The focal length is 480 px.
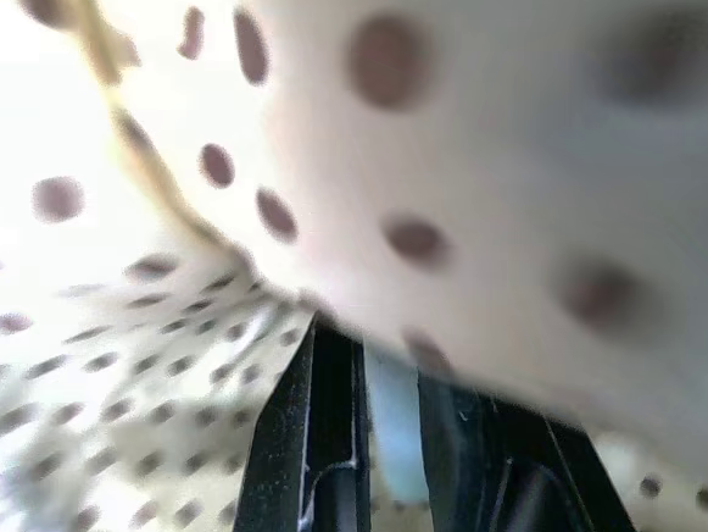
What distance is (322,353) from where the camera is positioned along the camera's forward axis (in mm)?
73

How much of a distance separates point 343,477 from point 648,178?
2.07 inches

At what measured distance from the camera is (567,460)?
2.40 inches

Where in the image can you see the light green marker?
[390,424]

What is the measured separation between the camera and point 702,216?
5.8 centimetres

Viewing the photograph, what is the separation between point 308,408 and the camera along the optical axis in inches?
2.64

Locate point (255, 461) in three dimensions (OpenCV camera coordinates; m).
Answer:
(-0.013, 0.027, 0.065)

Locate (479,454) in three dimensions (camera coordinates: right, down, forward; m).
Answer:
(0.016, 0.025, 0.063)

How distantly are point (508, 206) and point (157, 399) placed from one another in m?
0.09

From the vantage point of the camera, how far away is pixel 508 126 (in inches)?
2.38

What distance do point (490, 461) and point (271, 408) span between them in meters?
0.03

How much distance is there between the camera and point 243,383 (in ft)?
0.36

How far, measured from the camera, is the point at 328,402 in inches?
2.66

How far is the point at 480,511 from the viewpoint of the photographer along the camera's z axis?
0.06 m

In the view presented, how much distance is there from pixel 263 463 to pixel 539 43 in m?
0.06
